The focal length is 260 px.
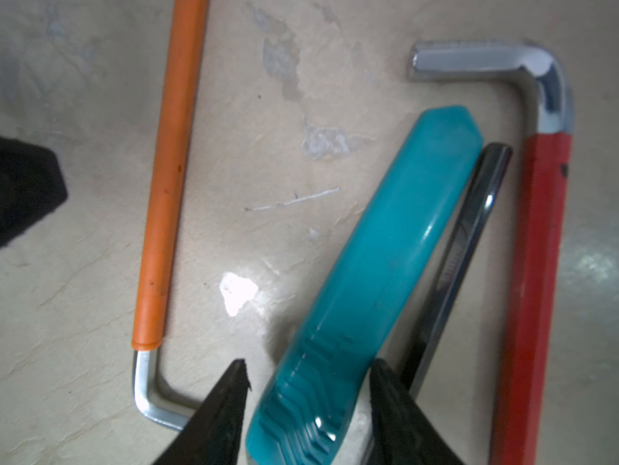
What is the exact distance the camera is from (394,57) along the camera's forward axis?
98mm

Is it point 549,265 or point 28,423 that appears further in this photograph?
point 28,423

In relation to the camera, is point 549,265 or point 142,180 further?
point 142,180

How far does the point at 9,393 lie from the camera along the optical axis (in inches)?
5.47

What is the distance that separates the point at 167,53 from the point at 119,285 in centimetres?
10.1

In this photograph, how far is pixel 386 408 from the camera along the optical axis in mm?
78

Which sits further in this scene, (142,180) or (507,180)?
(142,180)

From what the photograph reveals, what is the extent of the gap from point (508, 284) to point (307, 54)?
0.367 feet

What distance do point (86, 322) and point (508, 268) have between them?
0.187m

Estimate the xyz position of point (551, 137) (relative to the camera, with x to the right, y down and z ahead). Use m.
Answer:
(0.077, -0.028, 0.083)

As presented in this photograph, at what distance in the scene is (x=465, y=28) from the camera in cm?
9.3

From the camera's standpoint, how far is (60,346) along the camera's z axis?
132 millimetres

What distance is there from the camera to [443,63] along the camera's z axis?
0.089 m

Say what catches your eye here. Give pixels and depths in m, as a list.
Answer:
- dark hex key [459, 249]: 0.092 m
- red-sleeved hex key [536, 262]: 0.086 m
- teal utility knife [383, 262]: 0.091 m

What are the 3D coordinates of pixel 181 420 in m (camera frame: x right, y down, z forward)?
(-0.056, 0.076, 0.114)

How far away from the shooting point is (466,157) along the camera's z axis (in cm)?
8.8

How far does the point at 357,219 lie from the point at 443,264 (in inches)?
1.39

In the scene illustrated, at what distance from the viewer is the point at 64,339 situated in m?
0.131
